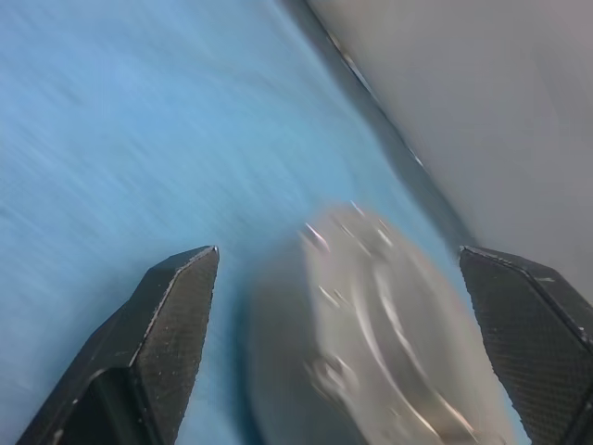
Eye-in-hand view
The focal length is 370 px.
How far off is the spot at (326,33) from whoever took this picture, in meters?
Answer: 0.547 m, roughly.
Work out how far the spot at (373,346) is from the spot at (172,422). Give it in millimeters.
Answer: Close to 49 mm.
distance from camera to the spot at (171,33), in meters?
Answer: The camera is 0.218 m from the spot at (171,33).
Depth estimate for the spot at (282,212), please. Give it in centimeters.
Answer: The spot at (282,212) sits about 19.2 cm away.
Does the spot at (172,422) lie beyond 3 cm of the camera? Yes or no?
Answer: yes
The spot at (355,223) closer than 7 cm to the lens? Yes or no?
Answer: no
